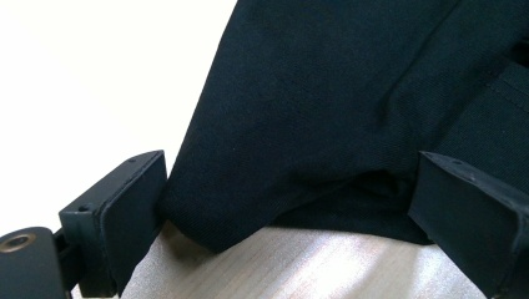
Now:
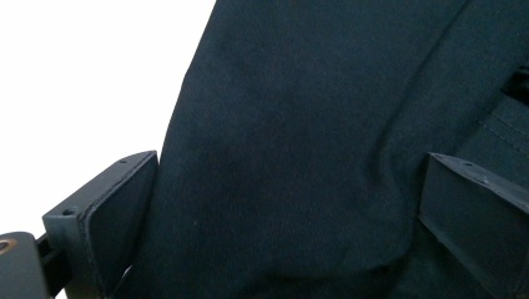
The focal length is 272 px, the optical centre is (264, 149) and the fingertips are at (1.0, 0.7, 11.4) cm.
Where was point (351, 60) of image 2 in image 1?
[369, 28]
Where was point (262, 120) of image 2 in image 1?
[289, 71]
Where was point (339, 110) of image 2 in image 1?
[358, 69]
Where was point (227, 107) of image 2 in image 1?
[259, 60]
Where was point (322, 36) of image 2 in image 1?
[344, 9]
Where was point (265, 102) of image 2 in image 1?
[292, 58]
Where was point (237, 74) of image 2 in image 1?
[268, 34]
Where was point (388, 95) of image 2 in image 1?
[402, 58]
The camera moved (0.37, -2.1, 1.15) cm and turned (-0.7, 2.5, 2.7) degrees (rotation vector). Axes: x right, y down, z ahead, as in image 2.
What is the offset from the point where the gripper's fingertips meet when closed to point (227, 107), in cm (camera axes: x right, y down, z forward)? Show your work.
Match in image 1: (259, 60)
Lens distortion: small
Corrected for the turn = (259, 60) rotated by (0.7, -2.5, -2.7) degrees = (243, 57)
Shift in y = 57 - 107 = -50 px
Pixels from centre = 57 - 149 = -92 px
Depth = (focal length · move down - pixels from centre · move ahead) / shift = (272 · (-2.1) - (-92) · 1.15) / (-50) = (-571.2 - (-105.8)) / (-50) = -465.4 / (-50) = 9.3 cm
Right of the camera = (x - centre x) · depth / focal length = (227 - 264) · 9.3 / 272 = -1.3 cm
Down from the camera = (y - centre y) · depth / focal length = (107 - 149) · 9.3 / 272 = -1.4 cm
Offset = (right, down, depth) - fingertips = (-1.3, -1.4, 9.3) - (1.0, 0.7, 11.4) = (-2.3, -2.1, -2.1) cm
If I closed now, would that point be between the fingertips? no
